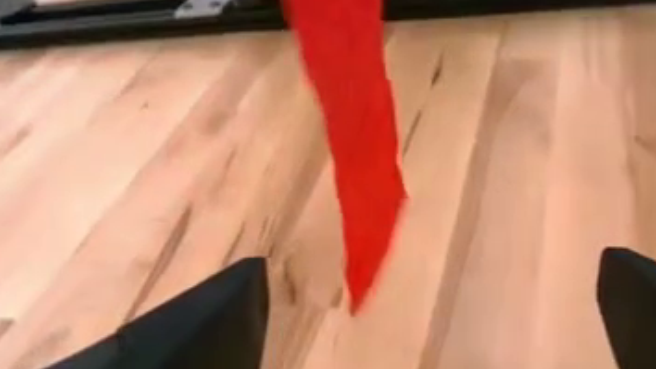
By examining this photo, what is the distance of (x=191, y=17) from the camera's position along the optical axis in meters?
0.56

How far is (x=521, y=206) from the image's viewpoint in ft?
0.99

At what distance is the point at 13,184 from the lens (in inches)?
17.53

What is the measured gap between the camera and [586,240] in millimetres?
274

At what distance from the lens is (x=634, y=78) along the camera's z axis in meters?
0.36

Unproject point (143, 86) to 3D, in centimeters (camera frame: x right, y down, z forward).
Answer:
(-15.4, -8.3, 52.1)

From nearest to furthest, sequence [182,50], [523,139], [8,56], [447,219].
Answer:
1. [447,219]
2. [523,139]
3. [182,50]
4. [8,56]

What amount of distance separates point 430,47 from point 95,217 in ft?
0.87

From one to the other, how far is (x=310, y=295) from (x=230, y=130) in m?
0.17

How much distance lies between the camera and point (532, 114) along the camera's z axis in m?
0.36

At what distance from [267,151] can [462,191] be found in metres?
0.14

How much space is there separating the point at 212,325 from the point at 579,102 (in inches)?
12.90

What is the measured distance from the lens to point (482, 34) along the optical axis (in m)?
0.45

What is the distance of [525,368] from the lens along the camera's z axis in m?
0.23

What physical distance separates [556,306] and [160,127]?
319mm

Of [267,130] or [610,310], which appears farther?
[267,130]

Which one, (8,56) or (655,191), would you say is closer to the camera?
(655,191)

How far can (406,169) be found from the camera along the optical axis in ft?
1.14

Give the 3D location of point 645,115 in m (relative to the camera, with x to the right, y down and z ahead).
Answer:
(0.183, -0.039, 0.329)

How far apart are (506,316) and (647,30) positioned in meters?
0.26

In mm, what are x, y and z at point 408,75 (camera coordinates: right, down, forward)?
(59, -79, 428)

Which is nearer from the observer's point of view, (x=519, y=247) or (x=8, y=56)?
(x=519, y=247)

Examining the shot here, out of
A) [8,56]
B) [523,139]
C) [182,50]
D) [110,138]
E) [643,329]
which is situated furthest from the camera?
[8,56]
